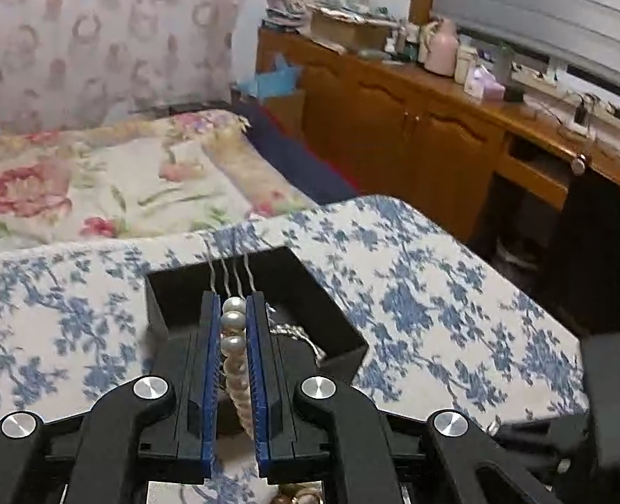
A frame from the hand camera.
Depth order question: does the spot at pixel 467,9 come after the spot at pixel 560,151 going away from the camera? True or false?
True.
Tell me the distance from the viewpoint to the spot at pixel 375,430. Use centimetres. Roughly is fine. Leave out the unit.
7
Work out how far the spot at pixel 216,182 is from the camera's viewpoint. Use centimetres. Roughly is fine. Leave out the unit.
113
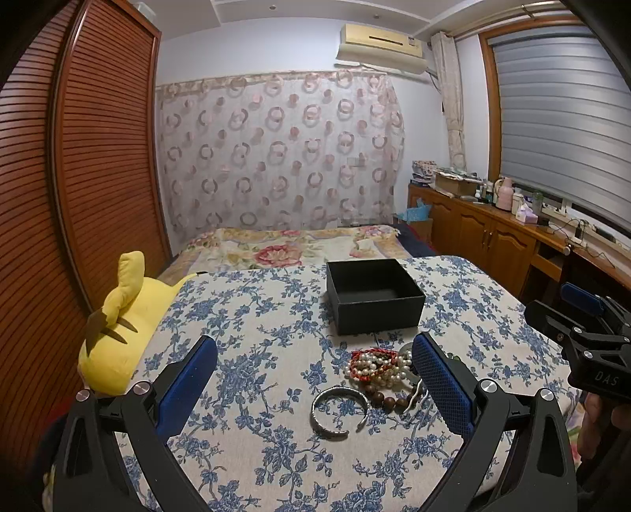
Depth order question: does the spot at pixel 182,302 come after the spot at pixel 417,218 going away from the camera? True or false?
False.
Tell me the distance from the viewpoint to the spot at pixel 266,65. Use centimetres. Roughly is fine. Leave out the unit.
158
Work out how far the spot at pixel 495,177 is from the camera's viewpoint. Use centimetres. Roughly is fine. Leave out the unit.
155
